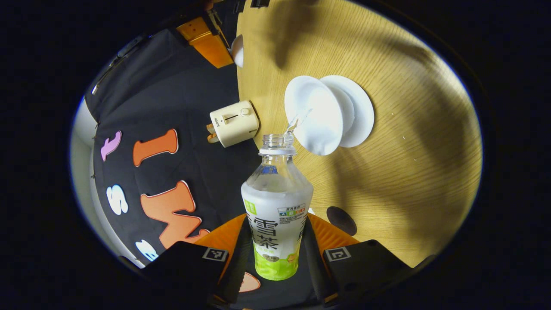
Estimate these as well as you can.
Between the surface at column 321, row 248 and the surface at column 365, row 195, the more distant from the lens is the surface at column 365, row 195.
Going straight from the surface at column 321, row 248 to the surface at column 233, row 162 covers 0.551 m.
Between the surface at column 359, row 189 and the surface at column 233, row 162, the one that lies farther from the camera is the surface at column 233, row 162.
